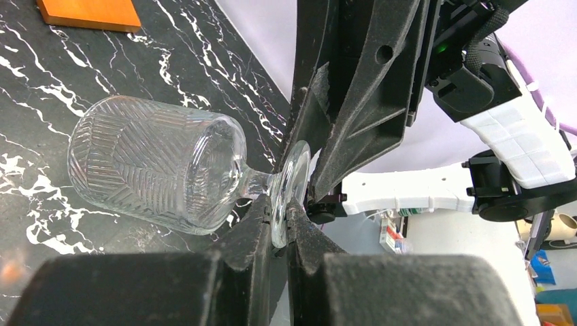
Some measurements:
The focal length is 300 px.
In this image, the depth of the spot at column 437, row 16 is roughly 16.2 centimetres.
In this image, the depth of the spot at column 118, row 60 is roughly 42.8 centimetres.
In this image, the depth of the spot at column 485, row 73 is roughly 24.3 centimetres.
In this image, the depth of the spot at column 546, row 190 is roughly 36.1 centimetres.
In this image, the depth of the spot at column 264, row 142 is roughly 62.3 centimetres.
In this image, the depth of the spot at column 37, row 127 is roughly 33.3 centimetres.
